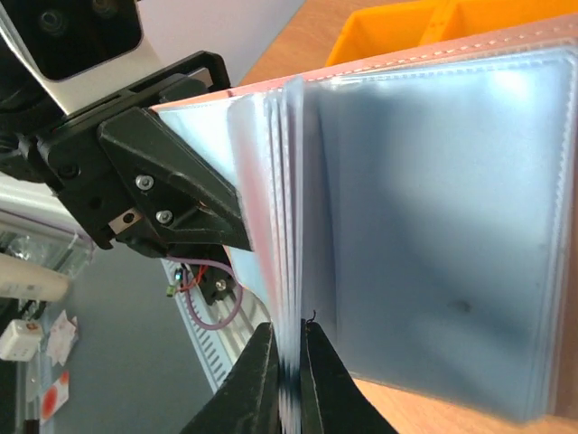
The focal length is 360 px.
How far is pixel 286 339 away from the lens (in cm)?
7.8

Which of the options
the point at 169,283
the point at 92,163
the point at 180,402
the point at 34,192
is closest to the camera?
the point at 92,163

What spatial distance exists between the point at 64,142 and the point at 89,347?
619mm

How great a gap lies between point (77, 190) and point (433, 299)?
141 mm

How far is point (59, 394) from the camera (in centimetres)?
62.7

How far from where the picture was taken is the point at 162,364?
50.6cm

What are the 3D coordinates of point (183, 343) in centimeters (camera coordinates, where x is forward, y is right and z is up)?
(49.7, -14.4, -18.1)

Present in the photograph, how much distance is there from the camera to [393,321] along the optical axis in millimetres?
108

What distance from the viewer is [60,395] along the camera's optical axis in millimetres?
623

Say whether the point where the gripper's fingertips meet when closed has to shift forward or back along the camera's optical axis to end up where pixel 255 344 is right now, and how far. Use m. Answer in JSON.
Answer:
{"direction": "back", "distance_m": 0.019}

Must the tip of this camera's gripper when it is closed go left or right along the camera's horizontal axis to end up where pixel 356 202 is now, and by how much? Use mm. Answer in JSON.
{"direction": "right", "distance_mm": 19}

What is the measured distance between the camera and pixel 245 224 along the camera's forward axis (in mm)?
123

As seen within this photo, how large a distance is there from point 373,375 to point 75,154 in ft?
0.46

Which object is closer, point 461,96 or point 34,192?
point 461,96

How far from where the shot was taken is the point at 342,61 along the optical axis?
423mm

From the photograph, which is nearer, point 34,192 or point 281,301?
point 281,301

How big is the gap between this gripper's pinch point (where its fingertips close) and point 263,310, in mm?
357

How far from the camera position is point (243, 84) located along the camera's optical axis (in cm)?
66.4

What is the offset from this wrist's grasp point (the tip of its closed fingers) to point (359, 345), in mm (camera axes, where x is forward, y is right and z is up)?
(22, 24, -10)

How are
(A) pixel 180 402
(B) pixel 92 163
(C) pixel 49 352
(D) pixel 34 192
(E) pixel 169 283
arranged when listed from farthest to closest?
(C) pixel 49 352, (E) pixel 169 283, (A) pixel 180 402, (D) pixel 34 192, (B) pixel 92 163

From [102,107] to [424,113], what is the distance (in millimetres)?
132

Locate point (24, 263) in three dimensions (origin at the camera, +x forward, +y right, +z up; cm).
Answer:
(69.5, -51.7, -9.7)

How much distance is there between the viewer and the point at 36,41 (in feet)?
0.38

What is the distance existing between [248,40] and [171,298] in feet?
1.69

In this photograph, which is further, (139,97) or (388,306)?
(139,97)

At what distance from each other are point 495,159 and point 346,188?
37mm

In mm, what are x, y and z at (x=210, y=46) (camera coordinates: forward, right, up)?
(679, -145, 322)
